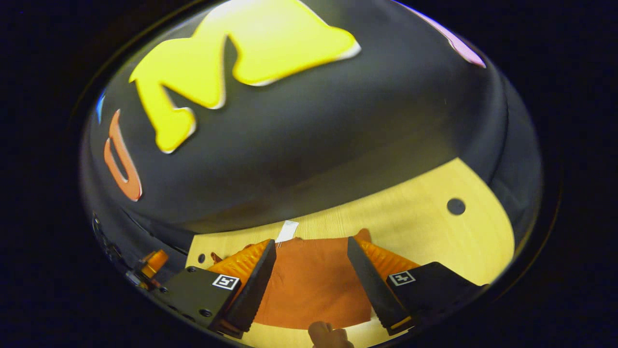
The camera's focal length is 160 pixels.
### Give me the depth of the spot at (372,133). Answer in inches.
approximately 9.0in

### From the camera, how far is the spot at (393,98)? Answer in inches.
approximately 7.1in

### The spot at (193,239) — depth? Answer in inches.
approximately 22.7in

### the spot at (434,194) further from lens than the spot at (241,163)
Reply YES or NO.
YES

### Between the spot at (193,239) and the spot at (434,194), how far is it? Answer in inches.
approximately 40.5in

### Is the spot at (334,219) nearer than 7in to the camera or not? Reply YES or NO.
NO

### So how far away from us is the spot at (378,123) in this picture? Answer in inches.
approximately 8.5in

### Give me the direct distance from the spot at (393,98) to the spot at (241,163). Answer in inches.
approximately 10.5in

